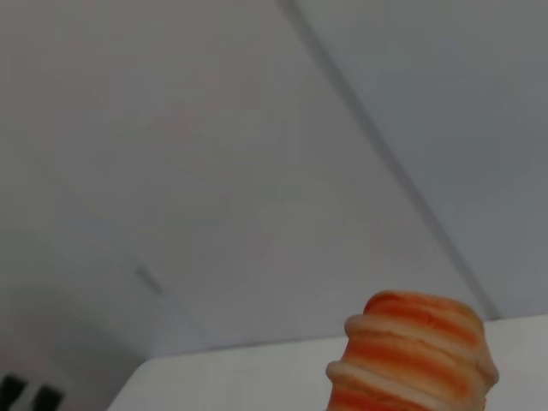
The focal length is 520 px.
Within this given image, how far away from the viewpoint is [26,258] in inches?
28.80

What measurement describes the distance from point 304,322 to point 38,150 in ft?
1.142

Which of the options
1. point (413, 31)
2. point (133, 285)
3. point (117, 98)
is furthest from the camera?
point (133, 285)

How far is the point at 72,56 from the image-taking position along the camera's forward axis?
0.463 meters

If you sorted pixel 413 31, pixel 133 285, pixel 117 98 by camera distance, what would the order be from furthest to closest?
pixel 133 285 > pixel 117 98 > pixel 413 31

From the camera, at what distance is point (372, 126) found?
39.2cm

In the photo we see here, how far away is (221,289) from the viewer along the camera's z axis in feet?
2.002

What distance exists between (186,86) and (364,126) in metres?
0.154

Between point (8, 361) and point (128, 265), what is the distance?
21.36 inches

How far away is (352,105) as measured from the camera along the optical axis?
0.388 meters

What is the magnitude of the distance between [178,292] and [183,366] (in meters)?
0.144

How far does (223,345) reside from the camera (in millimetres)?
683

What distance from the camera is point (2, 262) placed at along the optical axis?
767mm

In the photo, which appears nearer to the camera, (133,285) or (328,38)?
(328,38)

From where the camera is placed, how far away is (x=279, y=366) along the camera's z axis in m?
0.606

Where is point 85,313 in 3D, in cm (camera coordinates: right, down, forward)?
(-28.7, 15.8, 77.2)

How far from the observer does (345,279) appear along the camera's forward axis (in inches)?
20.28

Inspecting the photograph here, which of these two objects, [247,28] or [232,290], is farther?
[232,290]

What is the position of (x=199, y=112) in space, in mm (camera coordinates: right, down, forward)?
(-69, -81, 448)

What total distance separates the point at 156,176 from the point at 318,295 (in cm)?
20.9

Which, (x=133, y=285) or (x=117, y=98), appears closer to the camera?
(x=117, y=98)

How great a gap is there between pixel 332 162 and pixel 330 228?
0.248ft

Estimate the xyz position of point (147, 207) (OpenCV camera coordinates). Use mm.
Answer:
(-143, 1, 563)
